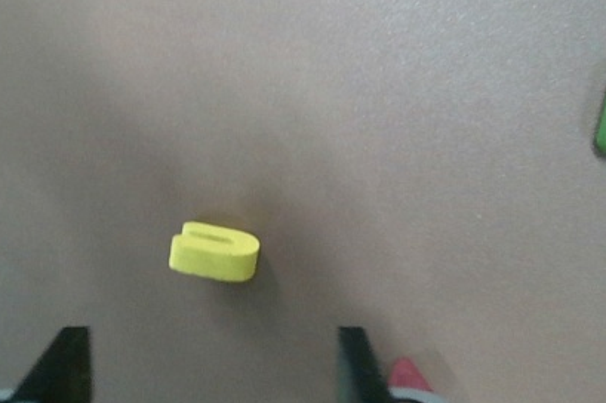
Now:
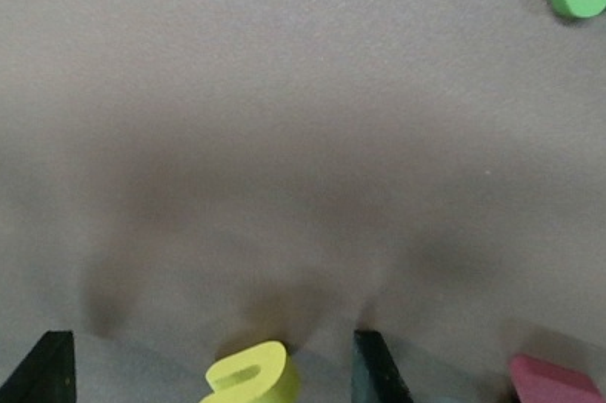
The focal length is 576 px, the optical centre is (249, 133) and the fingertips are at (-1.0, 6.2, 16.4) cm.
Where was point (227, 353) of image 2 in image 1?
[207, 221]
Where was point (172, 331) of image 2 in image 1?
[182, 177]
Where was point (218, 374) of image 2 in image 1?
[195, 229]
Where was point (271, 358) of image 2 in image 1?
[245, 241]
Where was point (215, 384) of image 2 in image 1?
[188, 233]
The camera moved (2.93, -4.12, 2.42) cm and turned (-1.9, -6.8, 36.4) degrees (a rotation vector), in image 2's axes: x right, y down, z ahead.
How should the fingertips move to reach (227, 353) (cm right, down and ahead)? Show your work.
Same point in image 1: (207, 221)
Lens distortion: small
Corrected for the turn = (207, 221) rotated by (1.9, 6.8, -36.4) degrees = (326, 190)
Disparity in y = 190 - 353 = -163 px
Pixels from centre = 190 - 133 = 57 px
Depth = (focal length * move down - pixels from centre * move ahead) / disparity = (576 * (-4.12) - 57 * 2.42) / (-163) = (-2373.12 - 137.94) / (-163) = -2511.06 / (-163) = 15.4 cm
Right of the camera = (x - centre x) * depth / focal length = (227 - 249) * 15.4 / 576 = -0.6 cm
Down from the camera = (y - centre y) * depth / focal length = (353 - 133) * 15.4 / 576 = 5.9 cm
From the fingertips = (right, down, depth) - fingertips = (-0.6, 5.9, 15.4) - (-1.0, 6.2, 16.4) = (0.4, -0.3, -1.0) cm
Between the fingers? yes
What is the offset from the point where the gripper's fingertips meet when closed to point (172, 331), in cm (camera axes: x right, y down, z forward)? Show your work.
Same point in image 1: (182, 177)
Lens distortion: small
Corrected for the turn = (182, 177) rotated by (1.9, 6.8, -36.4) degrees = (279, 169)
Disparity in y = 169 - 331 = -162 px
Pixels from centre = 169 - 133 = 36 px
Depth = (focal length * move down - pixels from centre * move ahead) / disparity = (576 * (-4.12) - 36 * 2.42) / (-162) = (-2373.12 - 87.12) / (-162) = -2460.24 / (-162) = 15.2 cm
Right of the camera = (x - centre x) * depth / focal length = (172 - 249) * 15.2 / 576 = -2.0 cm
Down from the camera = (y - centre y) * depth / focal length = (331 - 133) * 15.2 / 576 = 5.2 cm
From the fingertips = (right, down, depth) - fingertips = (-2.0, 5.2, 15.2) - (-1.0, 6.2, 16.4) = (-1.0, -1.0, -1.2) cm
Between the fingers? maybe
